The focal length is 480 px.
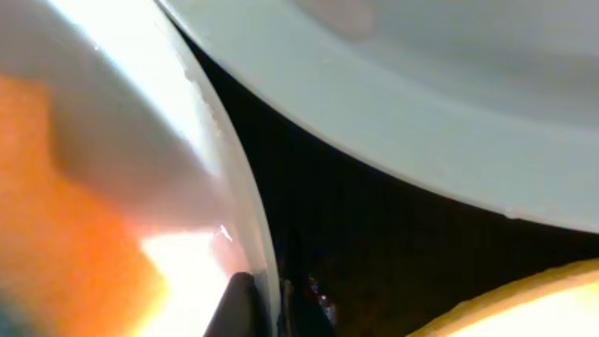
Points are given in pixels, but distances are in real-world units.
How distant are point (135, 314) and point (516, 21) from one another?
0.330ft

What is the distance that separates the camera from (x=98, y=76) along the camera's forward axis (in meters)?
0.094

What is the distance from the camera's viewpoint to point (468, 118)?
9.0 centimetres

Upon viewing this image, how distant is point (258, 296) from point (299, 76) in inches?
1.68

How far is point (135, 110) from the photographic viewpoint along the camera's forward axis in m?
0.095

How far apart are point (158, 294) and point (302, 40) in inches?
2.55

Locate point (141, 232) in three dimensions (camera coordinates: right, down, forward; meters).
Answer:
(-0.035, 0.014, 0.103)

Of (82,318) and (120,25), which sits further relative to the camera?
(82,318)

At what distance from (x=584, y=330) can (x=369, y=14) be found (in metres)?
0.076

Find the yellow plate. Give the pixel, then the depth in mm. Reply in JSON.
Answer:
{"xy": [587, 328], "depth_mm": 102}

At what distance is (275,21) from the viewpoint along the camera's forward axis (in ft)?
0.293

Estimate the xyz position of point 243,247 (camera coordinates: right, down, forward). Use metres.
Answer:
(-0.012, 0.016, 0.099)

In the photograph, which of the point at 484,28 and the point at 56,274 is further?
the point at 56,274

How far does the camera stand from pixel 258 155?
0.098 meters

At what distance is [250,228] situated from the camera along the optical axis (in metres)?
0.097

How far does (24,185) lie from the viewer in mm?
103

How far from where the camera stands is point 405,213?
9.9 cm
